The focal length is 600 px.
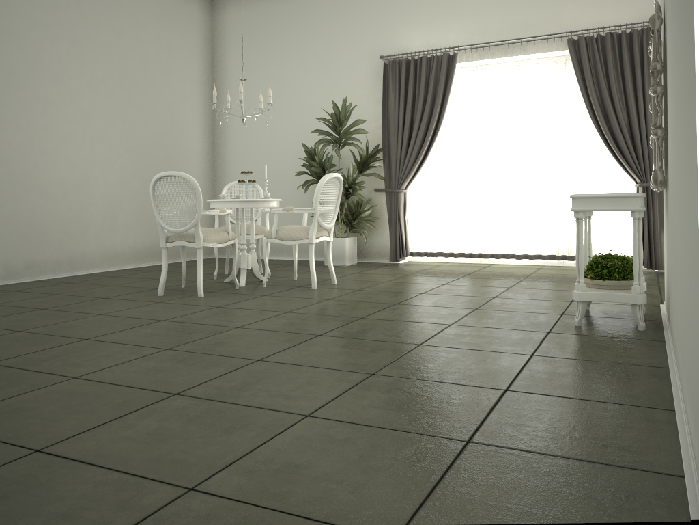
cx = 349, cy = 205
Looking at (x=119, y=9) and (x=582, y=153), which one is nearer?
(x=582, y=153)

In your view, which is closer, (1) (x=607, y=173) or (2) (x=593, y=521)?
(2) (x=593, y=521)

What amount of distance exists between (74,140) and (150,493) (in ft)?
20.1

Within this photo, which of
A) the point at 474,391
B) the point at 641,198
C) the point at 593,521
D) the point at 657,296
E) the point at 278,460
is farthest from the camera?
the point at 657,296

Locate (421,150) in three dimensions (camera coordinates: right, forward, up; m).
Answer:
(0.88, 7.36, 0.67)

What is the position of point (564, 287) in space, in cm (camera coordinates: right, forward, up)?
(191, 537, -73)

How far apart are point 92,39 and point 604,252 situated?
6.39 m

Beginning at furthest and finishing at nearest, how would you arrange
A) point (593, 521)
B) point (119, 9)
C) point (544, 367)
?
point (119, 9) > point (544, 367) > point (593, 521)

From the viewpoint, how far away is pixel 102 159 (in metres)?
7.29

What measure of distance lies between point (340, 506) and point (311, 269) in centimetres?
401

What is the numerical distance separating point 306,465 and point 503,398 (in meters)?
0.93

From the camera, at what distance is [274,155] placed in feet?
28.4

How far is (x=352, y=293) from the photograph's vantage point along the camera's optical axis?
5.17 meters

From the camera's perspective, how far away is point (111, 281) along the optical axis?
6.22 metres

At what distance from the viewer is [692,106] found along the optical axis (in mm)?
1628

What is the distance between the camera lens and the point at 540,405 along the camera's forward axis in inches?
88.5

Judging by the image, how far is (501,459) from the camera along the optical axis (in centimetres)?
177

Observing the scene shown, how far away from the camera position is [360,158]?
753 cm

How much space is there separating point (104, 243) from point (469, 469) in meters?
6.50

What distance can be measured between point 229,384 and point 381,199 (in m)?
5.51

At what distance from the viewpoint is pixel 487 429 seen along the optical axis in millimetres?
2010

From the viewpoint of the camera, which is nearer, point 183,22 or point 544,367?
point 544,367

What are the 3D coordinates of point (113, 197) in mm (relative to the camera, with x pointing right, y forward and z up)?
(-2907, 7428, 93)
